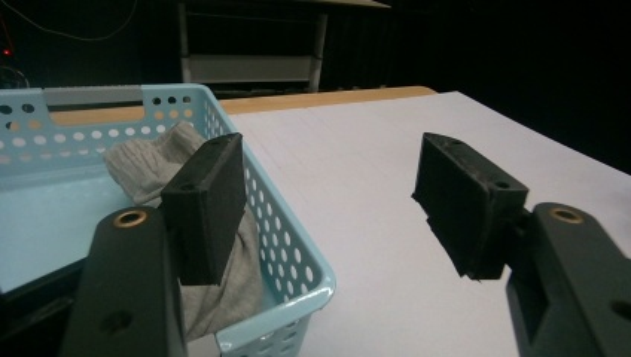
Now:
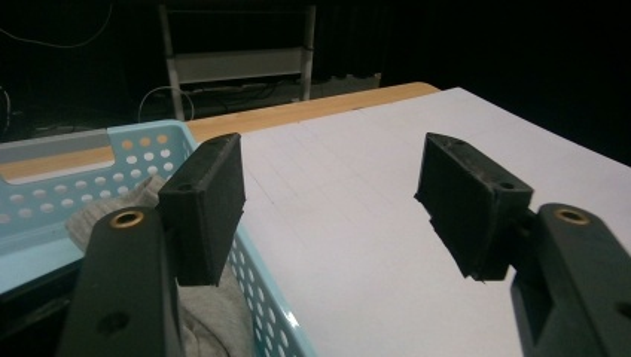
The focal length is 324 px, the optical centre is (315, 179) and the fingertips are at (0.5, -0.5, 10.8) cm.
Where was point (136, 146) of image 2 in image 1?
[164, 103]
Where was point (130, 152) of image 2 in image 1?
[158, 108]
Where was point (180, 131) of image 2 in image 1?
[204, 94]
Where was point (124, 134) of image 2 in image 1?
[155, 91]
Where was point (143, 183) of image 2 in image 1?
[170, 128]
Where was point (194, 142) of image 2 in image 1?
[218, 104]
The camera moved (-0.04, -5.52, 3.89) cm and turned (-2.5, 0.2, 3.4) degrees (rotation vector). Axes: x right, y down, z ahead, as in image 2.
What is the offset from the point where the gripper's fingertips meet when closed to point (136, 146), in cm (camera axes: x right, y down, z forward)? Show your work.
Match in image 1: (164, 103)
Lens distortion: small
Without the rotation = (164, 103) rotated by (2.5, -0.2, -3.4) degrees = (156, 97)
Parallax in y = 97 - 146 = -49 px
Pixels from centre = 97 - 179 = -82 px
Depth = (focal length · move down - pixels from centre · move ahead) / parallax = (324 · (-5.52) - (-82) · 3.89) / (-49) = (-1788.48 - (-318.98)) / (-49) = -1469.5 / (-49) = 30.0 cm
Right of the camera ≈ -16.8 cm
Down from the camera ≈ -3.0 cm
From the fingertips = (right, down, depth) - fingertips = (-16.8, -3.0, 30.0) - (0.5, -0.5, 10.8) = (-17.3, -2.5, 19.2) cm
Between the fingers? no
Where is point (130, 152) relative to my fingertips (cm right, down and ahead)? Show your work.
Match in image 1: (158, 108)
Lens distortion: small
Without the rotation = (158, 108) rotated by (2.5, -0.2, -3.4) degrees = (151, 103)
Parallax in y = 103 - 152 = -49 px
Pixels from centre = 103 - 179 = -76 px
Depth = (focal length · move down - pixels from centre · move ahead) / parallax = (324 · (-5.52) - (-76) · 3.89) / (-49) = (-1788.48 - (-295.64)) / (-49) = -1492.84 / (-49) = 30.5 cm
Right of the camera ≈ -17.7 cm
Down from the camera ≈ -2.5 cm
From the fingertips = (right, down, depth) - fingertips = (-17.7, -2.5, 30.5) - (0.5, -0.5, 10.8) = (-18.2, -2.0, 19.7) cm
Between the fingers? no
